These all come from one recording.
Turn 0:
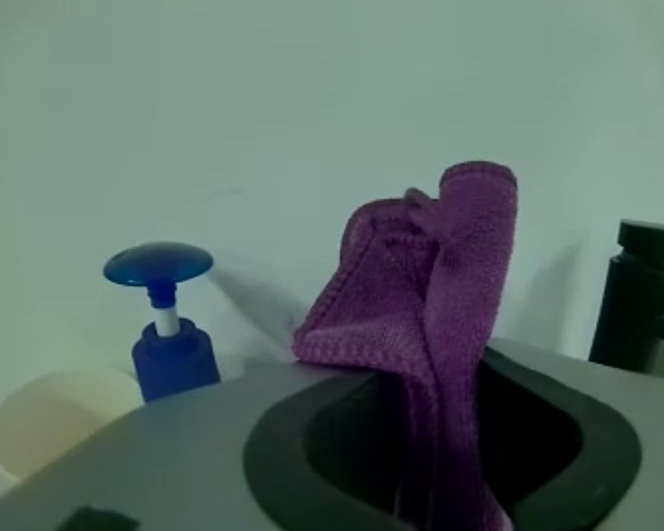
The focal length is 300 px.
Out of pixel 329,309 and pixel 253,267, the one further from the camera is pixel 253,267.
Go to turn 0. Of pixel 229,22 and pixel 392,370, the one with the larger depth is pixel 229,22.
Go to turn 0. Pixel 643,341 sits 14 cm from the camera.
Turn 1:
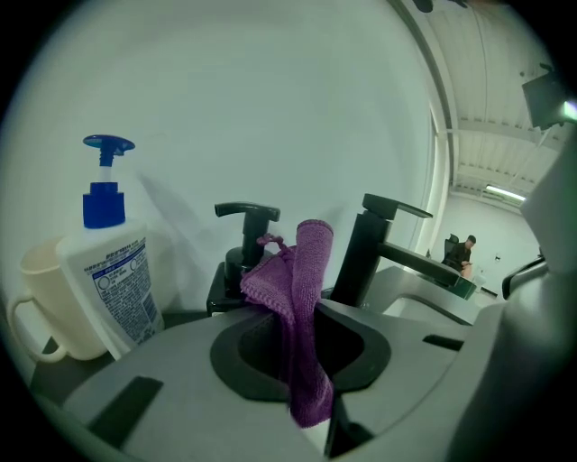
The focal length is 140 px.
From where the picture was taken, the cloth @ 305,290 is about 8 cm away.
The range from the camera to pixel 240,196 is 13 cm.
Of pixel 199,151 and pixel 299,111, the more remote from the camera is pixel 299,111.
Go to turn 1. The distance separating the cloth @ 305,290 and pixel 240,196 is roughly 11 cm.
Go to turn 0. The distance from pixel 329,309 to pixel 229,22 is 13 cm.
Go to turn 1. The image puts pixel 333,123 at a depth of 16 cm.
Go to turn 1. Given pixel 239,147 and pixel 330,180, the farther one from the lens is pixel 330,180.
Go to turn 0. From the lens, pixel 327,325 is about 10 cm away.
